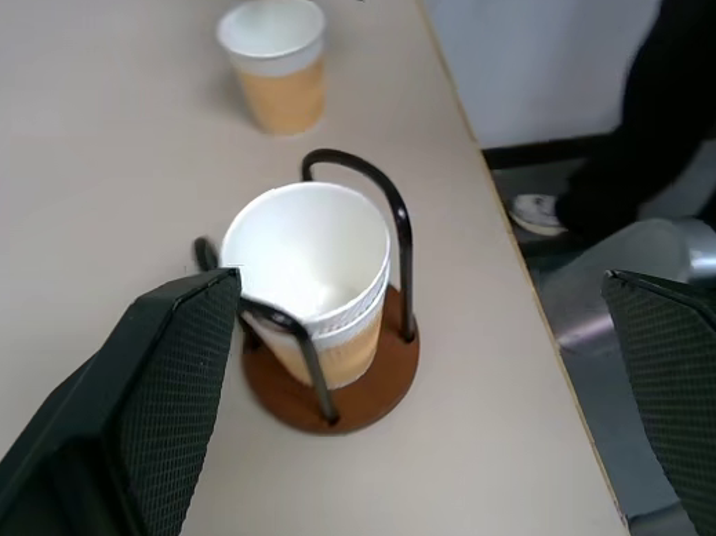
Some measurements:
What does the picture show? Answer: A gripper is near a holder with paper cups in it on a table, with another paper cup behind.
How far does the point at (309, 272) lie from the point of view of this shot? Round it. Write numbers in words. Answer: twenty-seven centimetres
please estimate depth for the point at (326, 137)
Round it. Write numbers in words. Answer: forty-one centimetres
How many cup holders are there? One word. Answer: One
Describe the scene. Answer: White and tan paper cups are on a light-coloured table, some in a holder with a round brown base and dark curved bars and another standing behind it. Dark gripper fingers reach in from the left and right edges. Past the table's edge, a person's dark-clothed leg and shoe can be seen.
